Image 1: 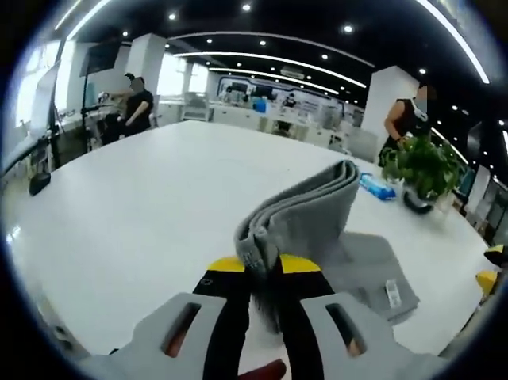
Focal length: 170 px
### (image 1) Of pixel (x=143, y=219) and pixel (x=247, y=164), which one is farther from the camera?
Of pixel (x=247, y=164) and pixel (x=143, y=219), the more distant from the viewpoint is pixel (x=247, y=164).

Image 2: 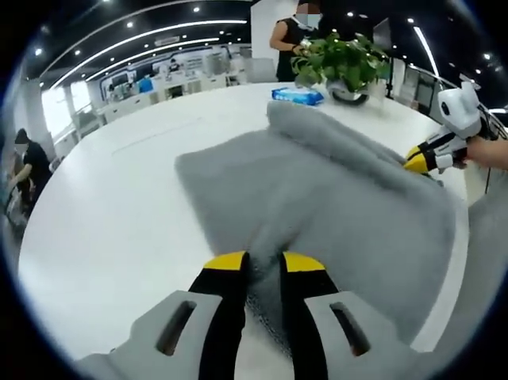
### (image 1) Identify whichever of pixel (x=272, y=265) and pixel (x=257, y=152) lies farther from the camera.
When pixel (x=272, y=265) and pixel (x=257, y=152) are compared by camera distance, the farther is pixel (x=257, y=152).

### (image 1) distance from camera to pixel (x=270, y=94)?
Relative to the camera, pixel (x=270, y=94) sits at a depth of 199.6 in.

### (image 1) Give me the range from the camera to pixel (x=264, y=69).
From the lens, pixel (x=264, y=69) is about 189.0 in away.

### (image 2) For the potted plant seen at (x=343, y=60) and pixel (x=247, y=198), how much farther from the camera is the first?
Depth-wise, the potted plant seen at (x=343, y=60) exceeds pixel (x=247, y=198) by 9.9 in.

